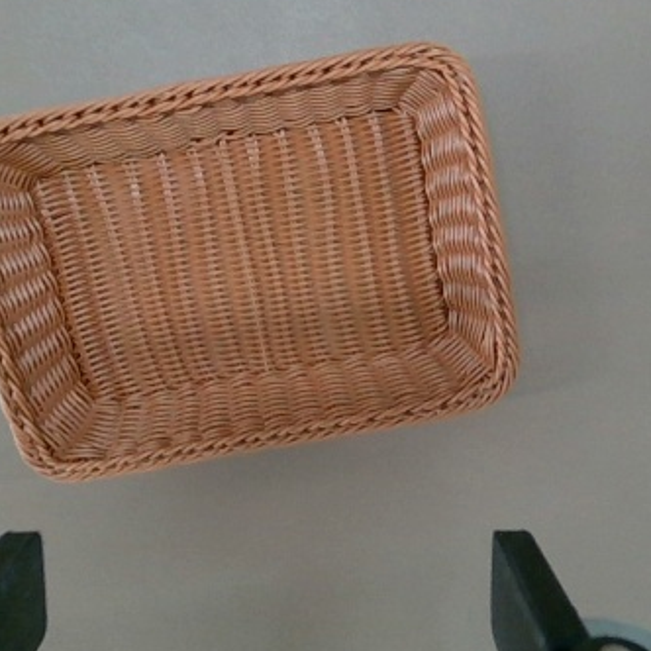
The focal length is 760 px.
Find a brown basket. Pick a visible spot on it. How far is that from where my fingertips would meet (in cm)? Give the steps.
Where the fingertips would meet: at (270, 548), depth: about 16.4 cm
Brown basket: at (248, 261), depth: about 54.2 cm
Forward = object depth - fingertip depth = 54.2 - 16.4 = 37.8 cm
Right of the fingertips: about -3.9 cm
Down from the fingertips: about -6.2 cm
Distance = sqrt(forward^2 + right^2 + down^2) = sqrt(37.8^2 + (-3.9)^2 + (-6.2)^2) = 38.5 cm
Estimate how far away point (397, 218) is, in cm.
53.9
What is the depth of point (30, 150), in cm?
49.0
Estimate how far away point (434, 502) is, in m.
0.578
